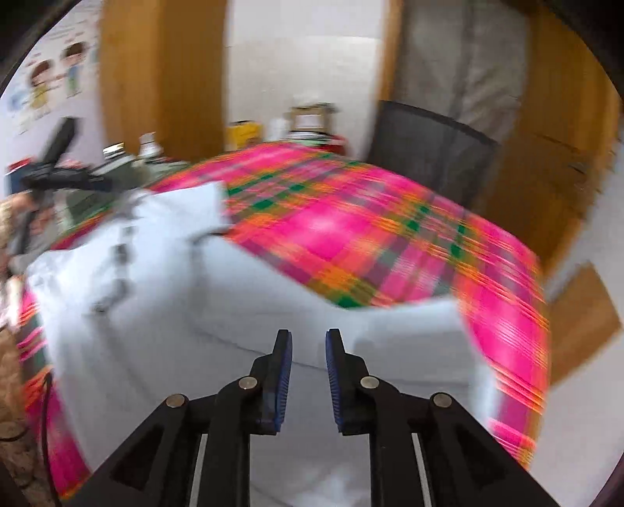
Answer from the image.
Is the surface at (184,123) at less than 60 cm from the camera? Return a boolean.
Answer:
False
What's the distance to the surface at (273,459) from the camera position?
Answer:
12.3 cm.
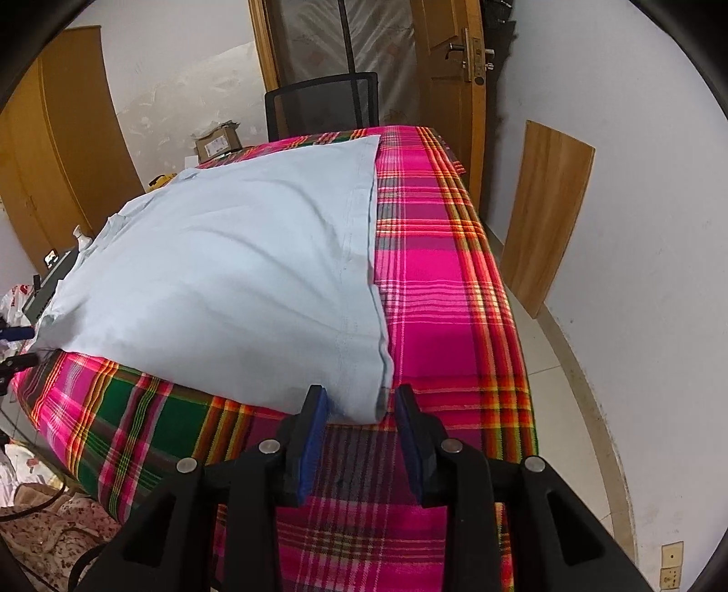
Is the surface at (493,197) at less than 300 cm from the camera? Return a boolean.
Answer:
True
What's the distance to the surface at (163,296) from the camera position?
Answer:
20.3 cm.
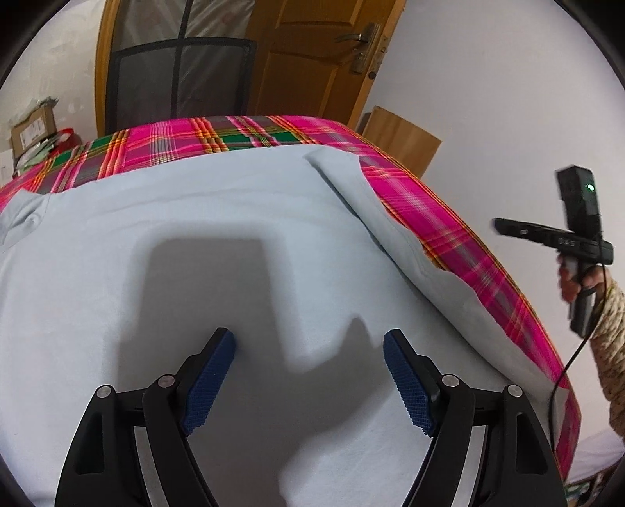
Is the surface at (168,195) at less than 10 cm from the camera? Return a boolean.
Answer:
False
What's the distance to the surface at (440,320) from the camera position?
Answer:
19.2 cm.
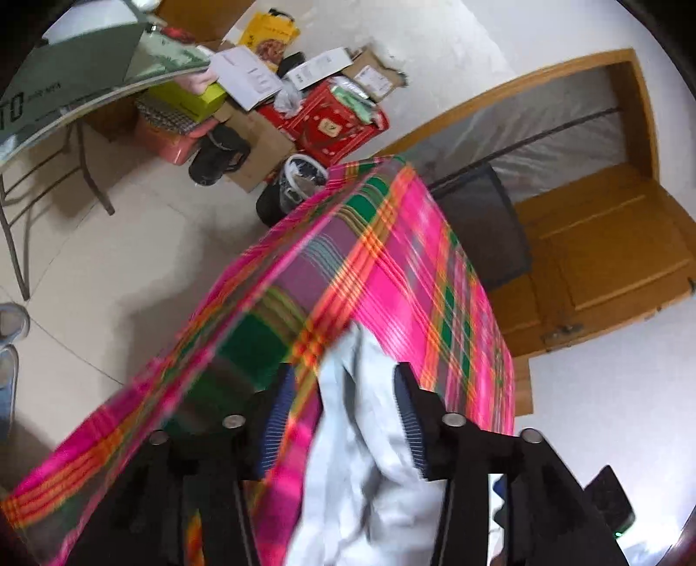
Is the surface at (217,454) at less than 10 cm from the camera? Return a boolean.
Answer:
True
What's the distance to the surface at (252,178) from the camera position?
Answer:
97.6 cm.
